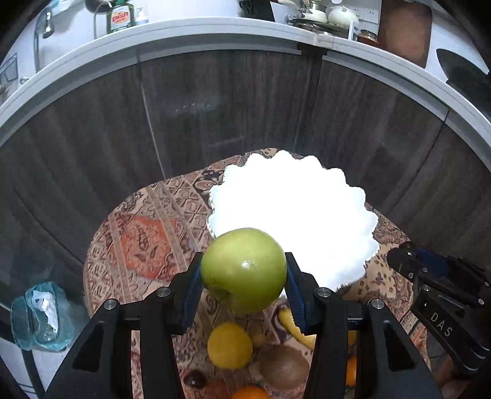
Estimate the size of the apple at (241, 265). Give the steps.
Physical span ~ 4.5 cm
Edges: (211, 242), (279, 295)
Apparent span = sqrt((279 - 211)**2 + (295 - 242)**2) = 86 px
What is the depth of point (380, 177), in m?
0.377
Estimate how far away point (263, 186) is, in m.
0.364
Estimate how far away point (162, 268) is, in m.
0.271
